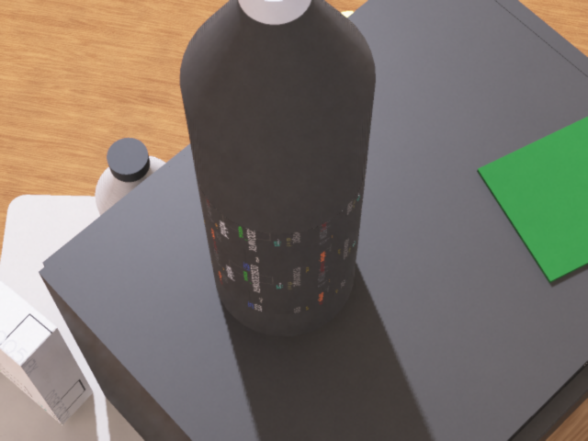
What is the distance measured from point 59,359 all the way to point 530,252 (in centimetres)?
36.5

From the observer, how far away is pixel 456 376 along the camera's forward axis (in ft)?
2.36

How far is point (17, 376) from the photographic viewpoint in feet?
3.02

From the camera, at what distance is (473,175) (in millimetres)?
774

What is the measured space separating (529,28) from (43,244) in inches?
18.77

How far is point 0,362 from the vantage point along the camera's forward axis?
93.6cm

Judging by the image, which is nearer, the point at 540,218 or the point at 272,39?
the point at 272,39

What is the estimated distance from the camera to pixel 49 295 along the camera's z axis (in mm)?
1039

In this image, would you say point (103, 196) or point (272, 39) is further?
point (103, 196)

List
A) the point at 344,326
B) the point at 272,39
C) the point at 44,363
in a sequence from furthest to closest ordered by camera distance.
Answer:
the point at 44,363 → the point at 344,326 → the point at 272,39

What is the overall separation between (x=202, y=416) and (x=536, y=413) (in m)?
0.20

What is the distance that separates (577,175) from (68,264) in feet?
1.08

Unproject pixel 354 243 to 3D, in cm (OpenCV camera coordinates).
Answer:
(3.3, 1.3, 66.3)

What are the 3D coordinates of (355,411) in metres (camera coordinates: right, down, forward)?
(0.036, 0.113, 0.710)

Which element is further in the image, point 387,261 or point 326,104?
point 387,261

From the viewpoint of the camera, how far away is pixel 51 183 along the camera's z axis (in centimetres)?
199.7

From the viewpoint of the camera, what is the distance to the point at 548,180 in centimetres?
76.8

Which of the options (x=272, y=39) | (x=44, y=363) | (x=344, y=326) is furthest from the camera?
(x=44, y=363)

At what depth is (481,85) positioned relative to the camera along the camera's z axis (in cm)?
80.1

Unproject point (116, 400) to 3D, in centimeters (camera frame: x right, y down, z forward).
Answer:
(-13.9, 14.1, 93.5)

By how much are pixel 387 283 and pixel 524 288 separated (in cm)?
8.5

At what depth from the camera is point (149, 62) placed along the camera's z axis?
6.869 feet

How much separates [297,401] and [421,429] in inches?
2.95
